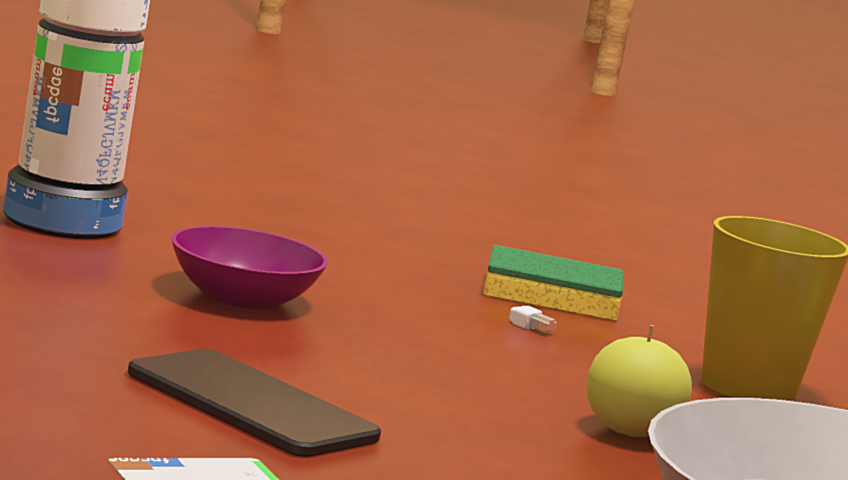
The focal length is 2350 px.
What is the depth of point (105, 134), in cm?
163.1
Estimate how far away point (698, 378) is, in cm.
158.4
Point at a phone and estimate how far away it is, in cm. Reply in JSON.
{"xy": [255, 402], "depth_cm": 134.3}
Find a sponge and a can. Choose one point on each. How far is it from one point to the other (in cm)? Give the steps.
Sponge: at (554, 283), depth ≈ 168.2 cm
Can: at (63, 207), depth ≈ 163.0 cm
Gap across the image ≈ 34.7 cm
Depth gap = 168.2 − 163.0 = 5.2 cm
Total distance = √(gap across the image² + depth gap²) = √(34.7² + 5.2²) = 35.1 cm
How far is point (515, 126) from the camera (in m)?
2.341
